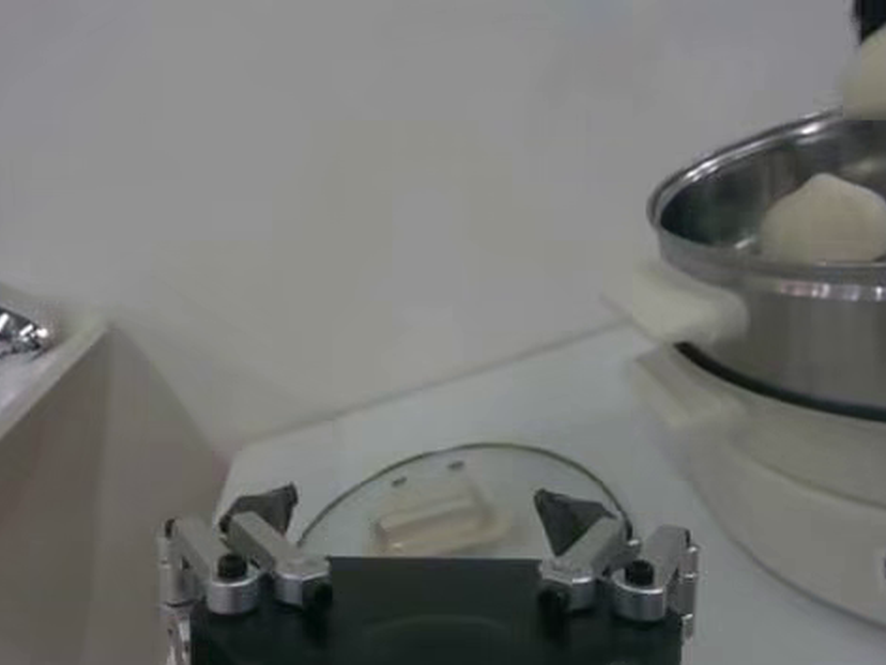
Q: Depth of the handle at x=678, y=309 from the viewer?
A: 30.9 centimeters
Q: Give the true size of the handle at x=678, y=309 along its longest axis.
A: 6.9 centimeters
